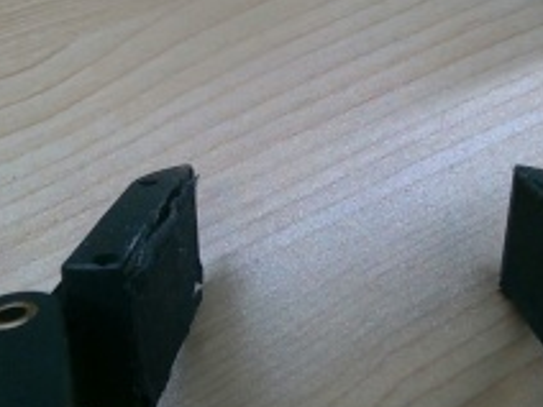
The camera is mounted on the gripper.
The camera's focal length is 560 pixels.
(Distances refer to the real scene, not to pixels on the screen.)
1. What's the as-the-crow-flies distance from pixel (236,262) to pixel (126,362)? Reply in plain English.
Best guess: 4.7 centimetres.
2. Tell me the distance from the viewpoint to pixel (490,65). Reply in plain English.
Pixel (490,65) sits about 13.2 centimetres away.
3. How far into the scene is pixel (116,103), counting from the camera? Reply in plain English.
That's 13.7 centimetres.
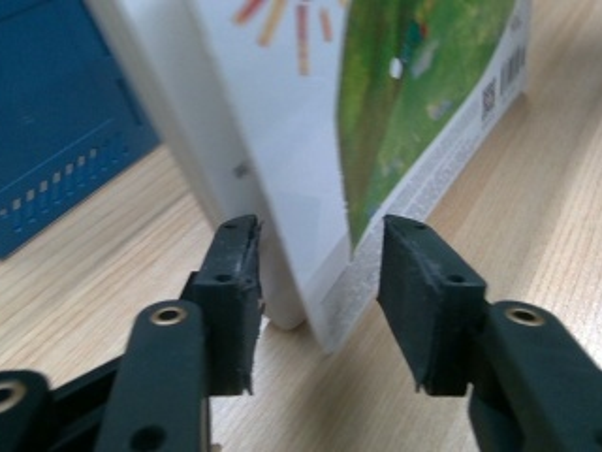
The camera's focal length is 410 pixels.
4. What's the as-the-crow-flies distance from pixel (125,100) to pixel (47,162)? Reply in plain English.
Best guess: 4.4 centimetres.
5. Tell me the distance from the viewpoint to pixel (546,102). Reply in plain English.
Pixel (546,102) sits about 20.7 centimetres away.
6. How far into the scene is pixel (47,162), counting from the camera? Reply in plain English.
That's 16.7 centimetres.
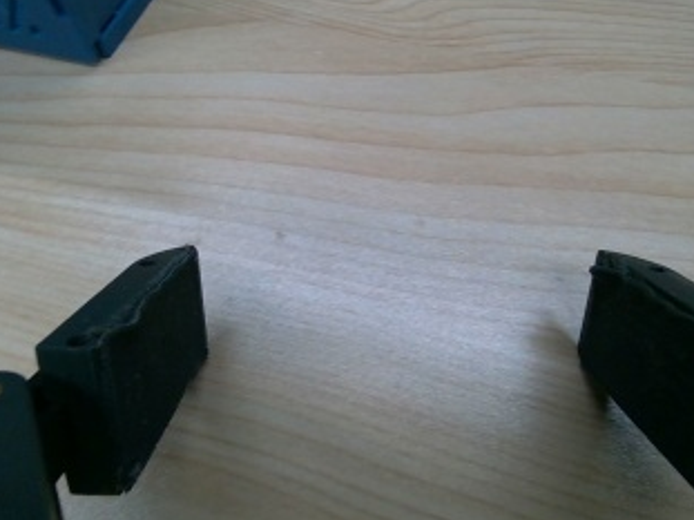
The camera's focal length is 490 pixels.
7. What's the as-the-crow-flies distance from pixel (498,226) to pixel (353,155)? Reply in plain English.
Best guess: 4.1 centimetres.
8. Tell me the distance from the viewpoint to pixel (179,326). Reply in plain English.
Pixel (179,326) sits about 7.9 centimetres away.
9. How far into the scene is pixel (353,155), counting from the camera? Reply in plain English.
That's 12.5 centimetres.
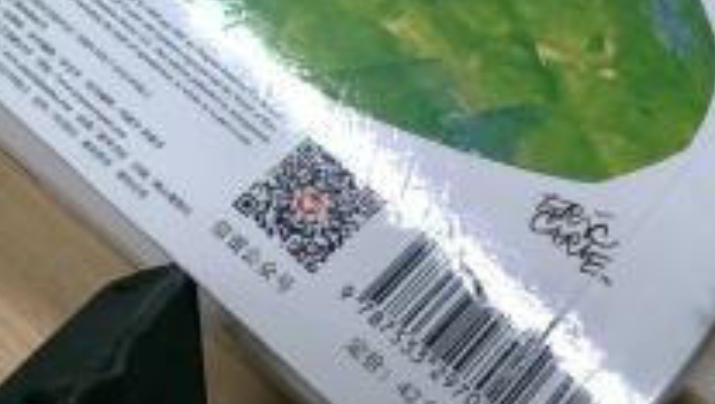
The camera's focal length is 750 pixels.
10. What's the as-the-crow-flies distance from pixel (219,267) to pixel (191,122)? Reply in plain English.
Best guess: 2.3 centimetres.
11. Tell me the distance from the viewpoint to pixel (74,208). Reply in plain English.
Pixel (74,208) sits about 13.0 centimetres away.
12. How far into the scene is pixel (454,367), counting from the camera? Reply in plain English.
That's 9.2 centimetres.
